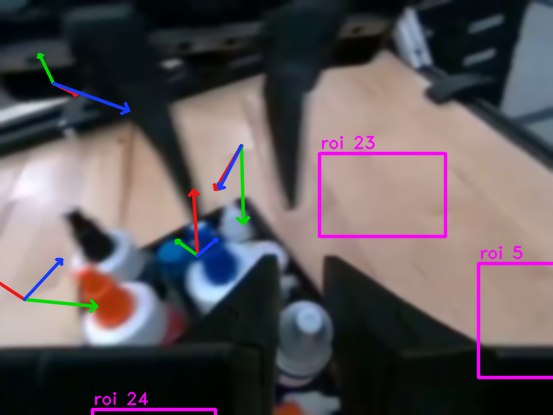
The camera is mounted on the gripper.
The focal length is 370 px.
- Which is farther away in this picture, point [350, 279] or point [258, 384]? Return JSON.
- {"value": "point [350, 279]"}
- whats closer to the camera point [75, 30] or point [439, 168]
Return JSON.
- {"value": "point [75, 30]"}
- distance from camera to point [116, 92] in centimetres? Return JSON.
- {"value_cm": 14.2}
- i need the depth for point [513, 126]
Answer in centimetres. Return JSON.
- {"value_cm": 32.1}
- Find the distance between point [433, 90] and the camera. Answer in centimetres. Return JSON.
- {"value_cm": 37.5}
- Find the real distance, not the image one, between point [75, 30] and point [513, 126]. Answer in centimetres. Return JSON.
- {"value_cm": 33.4}
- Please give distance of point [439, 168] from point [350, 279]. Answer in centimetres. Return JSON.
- {"value_cm": 24.7}
